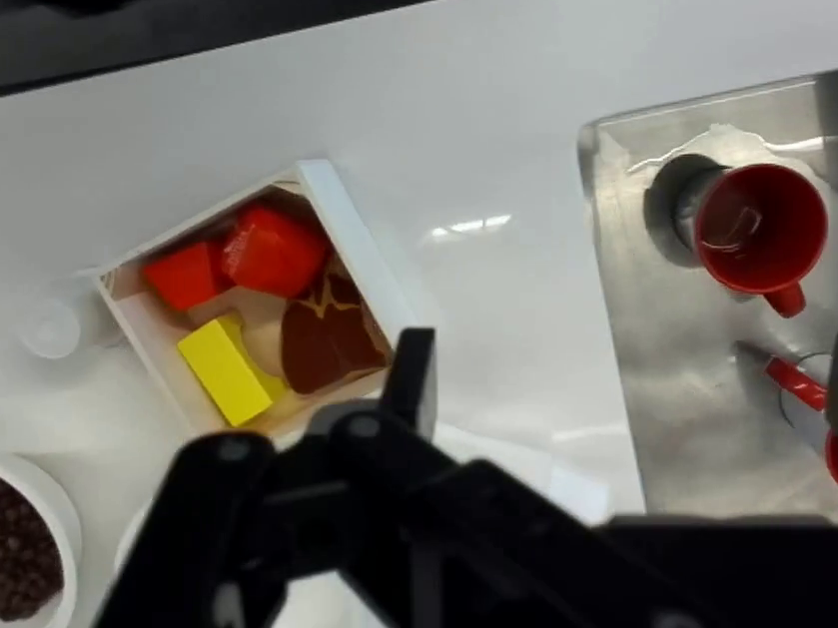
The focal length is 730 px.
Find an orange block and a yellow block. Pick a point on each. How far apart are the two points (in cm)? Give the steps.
Orange block: pixel (188, 276), depth ≈ 41.1 cm
Yellow block: pixel (227, 372), depth ≈ 42.3 cm
Difference in the image plane ≈ 5.9 cm
Depth difference = 42.3 − 41.1 = 1.2 cm
Total distance = √(difference in the image plane² + depth difference²) = √(5.9² + 1.2²) = 6.0 cm
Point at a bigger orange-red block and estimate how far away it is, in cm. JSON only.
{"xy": [277, 250], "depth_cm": 39.6}
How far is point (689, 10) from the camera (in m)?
0.42
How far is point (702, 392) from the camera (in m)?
0.60
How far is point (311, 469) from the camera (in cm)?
11.3
